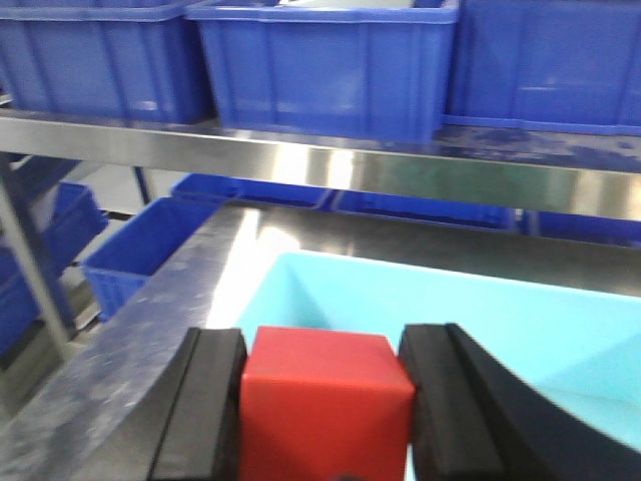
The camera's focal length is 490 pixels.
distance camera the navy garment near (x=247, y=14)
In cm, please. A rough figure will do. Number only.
No navy garment visible.
